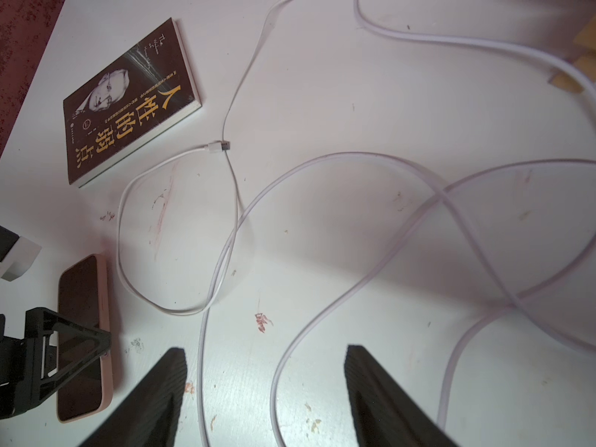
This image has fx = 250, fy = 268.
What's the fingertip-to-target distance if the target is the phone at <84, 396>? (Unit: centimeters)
25.4 centimeters
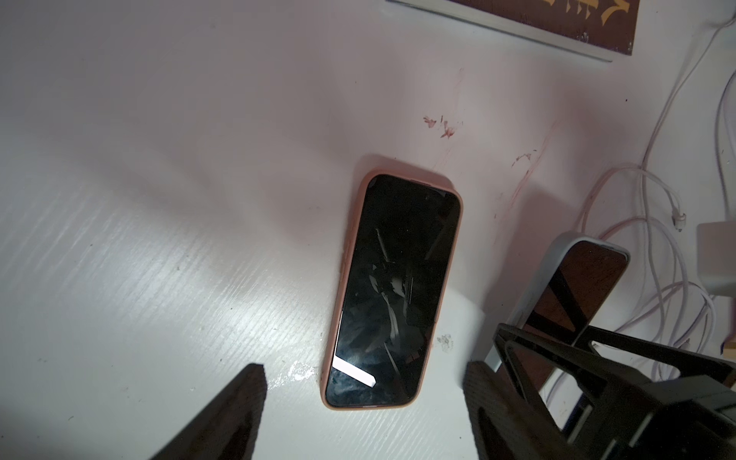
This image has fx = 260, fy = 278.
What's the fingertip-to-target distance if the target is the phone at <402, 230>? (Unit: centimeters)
9.3 centimeters
